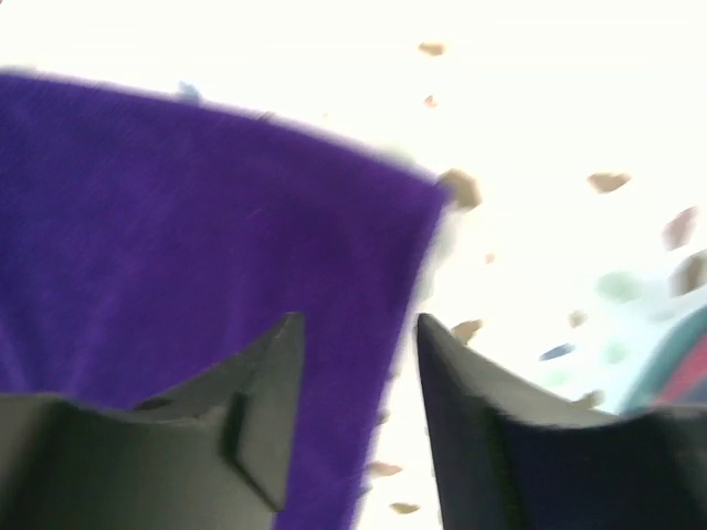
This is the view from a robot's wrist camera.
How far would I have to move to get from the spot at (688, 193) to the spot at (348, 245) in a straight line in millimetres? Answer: 149 mm.
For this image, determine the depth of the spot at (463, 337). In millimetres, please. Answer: 216 mm.
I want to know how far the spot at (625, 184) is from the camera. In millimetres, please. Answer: 185 mm.
